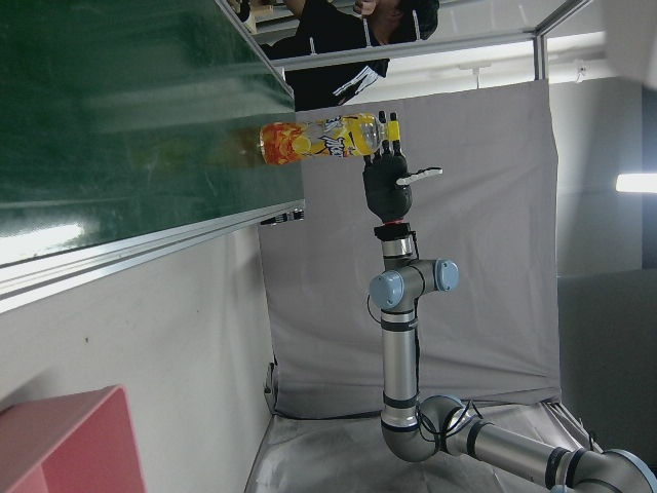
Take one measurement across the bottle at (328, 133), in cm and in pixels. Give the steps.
Actual span ≈ 5.9 cm
Endpoints: (327, 119), (331, 155)
Span in the image = √((331 − 327)² + (155 − 119)²) = 36 px
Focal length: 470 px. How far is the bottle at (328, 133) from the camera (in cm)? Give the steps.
Depth = focal length × actual span ÷ span in the image = 470 × 5.9 ÷ 36 = 77.0 cm
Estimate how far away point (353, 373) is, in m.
1.57
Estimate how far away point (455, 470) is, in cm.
120.7
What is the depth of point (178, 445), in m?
0.80
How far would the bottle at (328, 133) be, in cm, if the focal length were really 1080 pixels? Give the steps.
Depth = focal length × actual span ÷ span in the image = 1080 × 5.9 ÷ 36 = 177.0 cm
